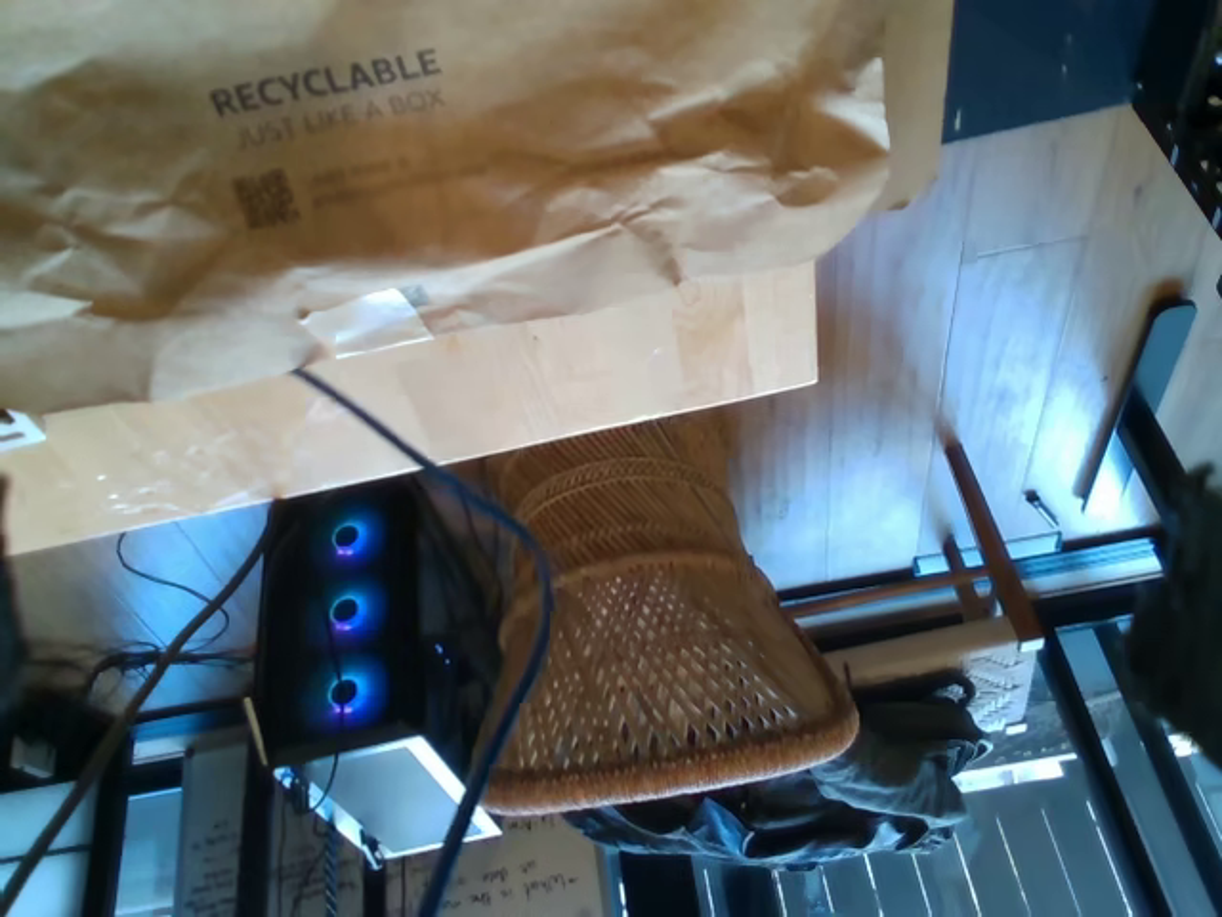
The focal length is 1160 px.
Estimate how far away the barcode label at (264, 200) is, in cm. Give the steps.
Real size ≈ 2.3 cm
Edges: (241, 206), (293, 193)
Size in pixels = √((293 - 241)² + (206 - 193)²) = 54 px
Distance from the camera = focal length × real size / size in pixels = 1160 × 2.3 / 54 = 49.4 cm
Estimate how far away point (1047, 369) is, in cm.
204.3
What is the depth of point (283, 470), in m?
0.769
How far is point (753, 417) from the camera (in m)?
2.047
